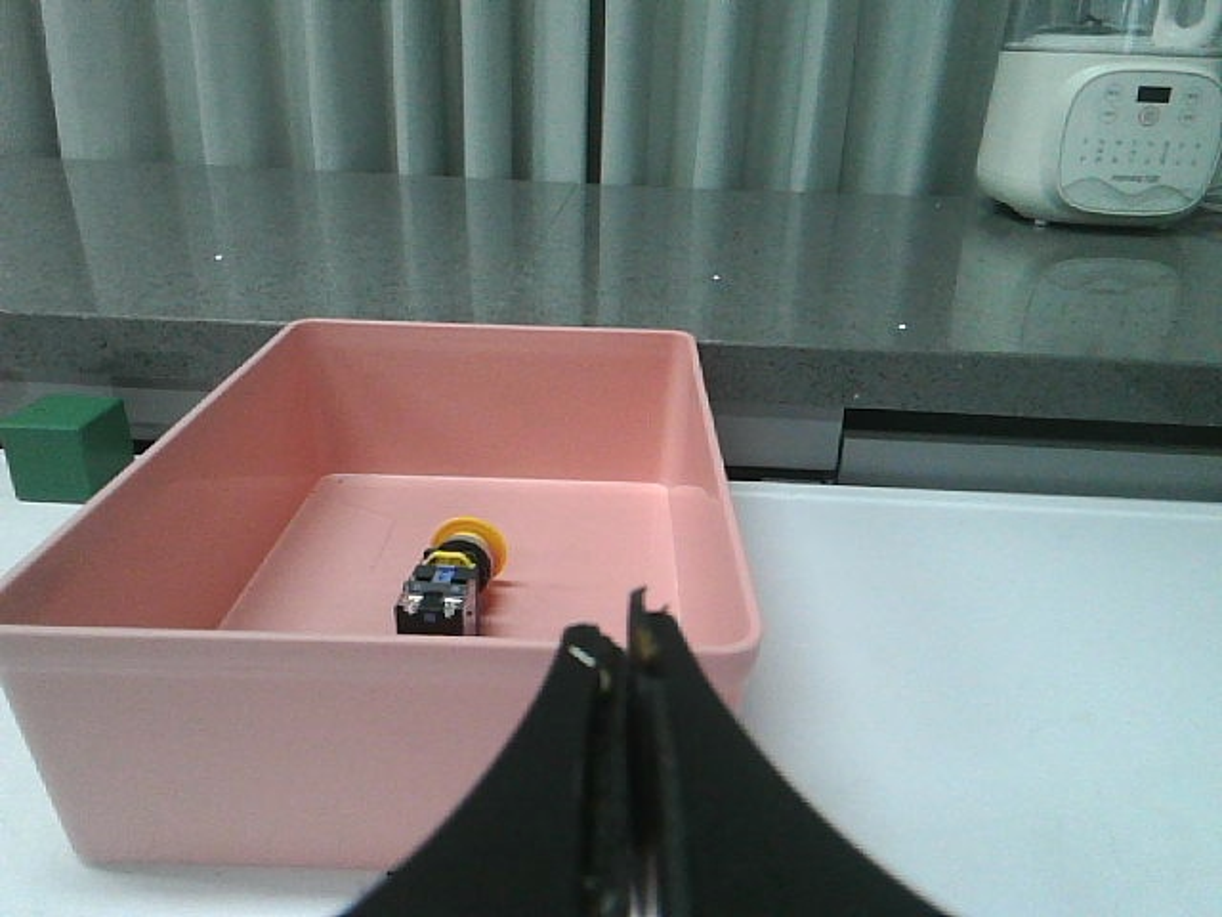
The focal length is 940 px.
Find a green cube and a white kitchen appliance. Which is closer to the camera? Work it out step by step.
Green cube: pixel (65, 440), depth ≈ 53.9 cm
White kitchen appliance: pixel (1104, 106), depth ≈ 86.2 cm
Depths: 53.9 < 86.2
Closer: green cube
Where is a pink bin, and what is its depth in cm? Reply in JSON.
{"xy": [218, 692], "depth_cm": 28.5}
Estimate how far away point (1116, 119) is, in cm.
86.6
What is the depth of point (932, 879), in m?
0.329
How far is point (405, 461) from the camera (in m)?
0.589
